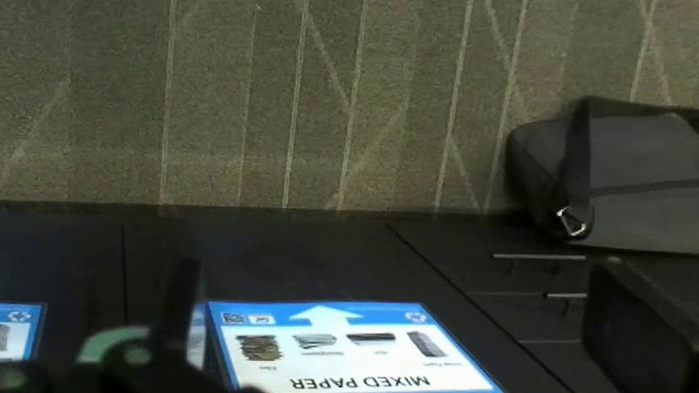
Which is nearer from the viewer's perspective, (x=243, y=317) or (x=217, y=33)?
(x=243, y=317)

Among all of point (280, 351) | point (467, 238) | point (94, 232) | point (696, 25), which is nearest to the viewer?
point (280, 351)

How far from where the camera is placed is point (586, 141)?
130.3 cm

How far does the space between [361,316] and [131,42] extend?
1.960 ft

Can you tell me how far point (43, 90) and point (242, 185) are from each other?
1.229 ft

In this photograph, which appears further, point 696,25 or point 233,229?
point 696,25

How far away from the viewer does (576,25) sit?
4.463 ft

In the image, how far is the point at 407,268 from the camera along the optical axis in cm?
106.6

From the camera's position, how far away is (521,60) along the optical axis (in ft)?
4.426

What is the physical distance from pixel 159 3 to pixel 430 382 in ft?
2.428

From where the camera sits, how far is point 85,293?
2.738 feet

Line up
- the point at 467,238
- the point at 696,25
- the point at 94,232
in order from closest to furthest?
the point at 94,232, the point at 467,238, the point at 696,25

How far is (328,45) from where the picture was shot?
48.53 inches

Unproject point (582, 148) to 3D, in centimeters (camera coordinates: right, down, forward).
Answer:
(39.9, -8.4, 129.5)

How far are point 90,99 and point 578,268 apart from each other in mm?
825

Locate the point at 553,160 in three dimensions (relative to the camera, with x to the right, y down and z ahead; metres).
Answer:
(0.357, -0.064, 1.319)

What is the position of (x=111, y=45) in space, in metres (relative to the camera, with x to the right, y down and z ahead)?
(-0.388, -0.247, 1.124)

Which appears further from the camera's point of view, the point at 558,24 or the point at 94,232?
the point at 558,24

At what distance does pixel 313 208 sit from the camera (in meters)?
1.317

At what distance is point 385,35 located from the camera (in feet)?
4.124

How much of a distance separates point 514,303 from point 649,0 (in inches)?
28.62

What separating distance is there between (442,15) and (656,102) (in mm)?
480

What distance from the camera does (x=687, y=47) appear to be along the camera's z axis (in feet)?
4.723
